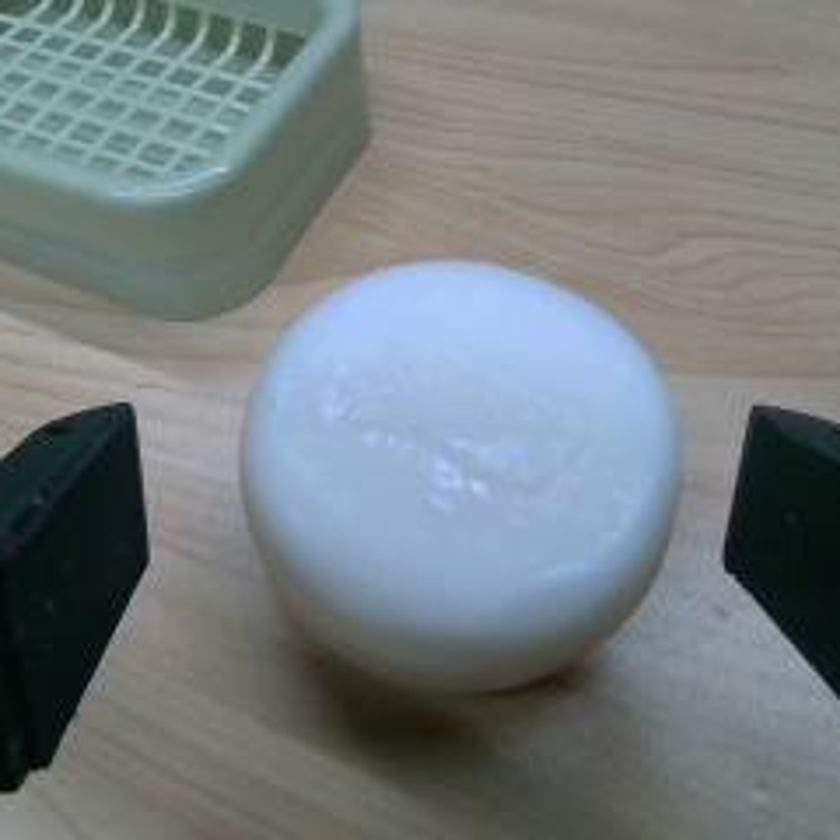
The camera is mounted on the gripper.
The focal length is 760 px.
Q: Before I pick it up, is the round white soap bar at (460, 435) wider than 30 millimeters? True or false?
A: true
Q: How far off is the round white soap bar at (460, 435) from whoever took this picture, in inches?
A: 4 inches
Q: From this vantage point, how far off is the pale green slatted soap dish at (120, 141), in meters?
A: 0.18 meters
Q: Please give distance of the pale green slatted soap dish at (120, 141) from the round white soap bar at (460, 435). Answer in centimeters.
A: 12 centimeters
